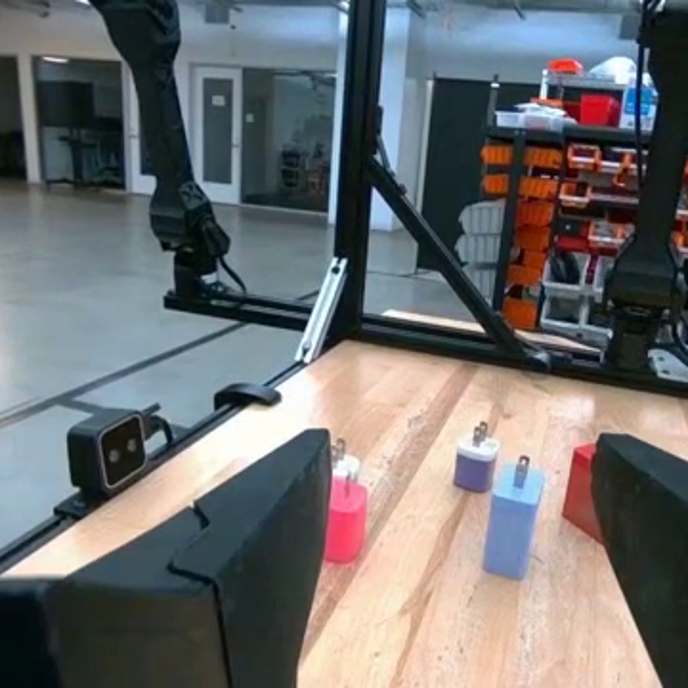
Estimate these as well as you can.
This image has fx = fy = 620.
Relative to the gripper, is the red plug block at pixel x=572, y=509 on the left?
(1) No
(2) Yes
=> (1)
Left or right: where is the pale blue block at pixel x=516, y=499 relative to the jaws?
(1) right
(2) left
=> (1)
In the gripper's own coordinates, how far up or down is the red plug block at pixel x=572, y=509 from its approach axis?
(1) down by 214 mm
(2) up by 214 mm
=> (1)
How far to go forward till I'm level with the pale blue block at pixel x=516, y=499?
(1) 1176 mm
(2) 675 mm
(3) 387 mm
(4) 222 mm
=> (4)
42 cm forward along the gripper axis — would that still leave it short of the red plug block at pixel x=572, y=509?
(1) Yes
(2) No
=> (2)
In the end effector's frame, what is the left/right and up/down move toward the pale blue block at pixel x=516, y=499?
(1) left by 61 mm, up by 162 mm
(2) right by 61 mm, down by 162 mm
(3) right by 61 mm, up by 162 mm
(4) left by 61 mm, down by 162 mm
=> (2)
